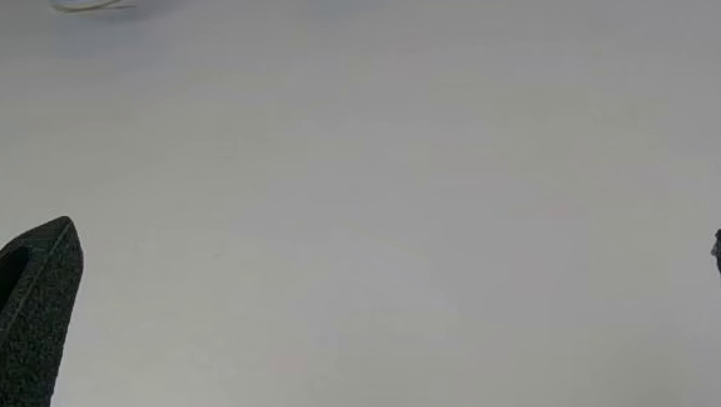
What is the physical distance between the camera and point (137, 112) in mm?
426

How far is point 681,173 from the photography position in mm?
348

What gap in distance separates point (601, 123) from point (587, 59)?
6.2cm

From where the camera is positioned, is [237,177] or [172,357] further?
[237,177]

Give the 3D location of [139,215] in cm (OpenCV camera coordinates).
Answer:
(-9.7, 0.6, 35.5)

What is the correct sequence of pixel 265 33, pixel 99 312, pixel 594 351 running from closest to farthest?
pixel 594 351, pixel 99 312, pixel 265 33

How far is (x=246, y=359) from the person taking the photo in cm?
28.2

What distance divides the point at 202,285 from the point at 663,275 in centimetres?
17.5

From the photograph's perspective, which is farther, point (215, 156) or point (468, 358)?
point (215, 156)

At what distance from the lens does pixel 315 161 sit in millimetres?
377

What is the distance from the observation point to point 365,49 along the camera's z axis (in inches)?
18.12

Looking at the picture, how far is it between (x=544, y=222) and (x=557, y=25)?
0.584 feet

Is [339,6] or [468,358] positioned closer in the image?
[468,358]

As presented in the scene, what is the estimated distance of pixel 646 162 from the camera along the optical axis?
35.6 cm

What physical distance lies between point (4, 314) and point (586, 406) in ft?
0.67

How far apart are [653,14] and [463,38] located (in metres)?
0.11

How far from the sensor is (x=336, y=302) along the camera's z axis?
30.2 cm

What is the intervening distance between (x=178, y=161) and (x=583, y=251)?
191mm

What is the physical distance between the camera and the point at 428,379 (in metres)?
0.27

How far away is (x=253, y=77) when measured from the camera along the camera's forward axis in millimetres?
447

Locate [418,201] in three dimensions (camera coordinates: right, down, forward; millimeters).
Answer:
(24, 0, 346)

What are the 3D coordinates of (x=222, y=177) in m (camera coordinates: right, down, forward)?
(-0.064, -0.011, 0.373)

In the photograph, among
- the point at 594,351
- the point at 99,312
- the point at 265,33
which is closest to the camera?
the point at 594,351
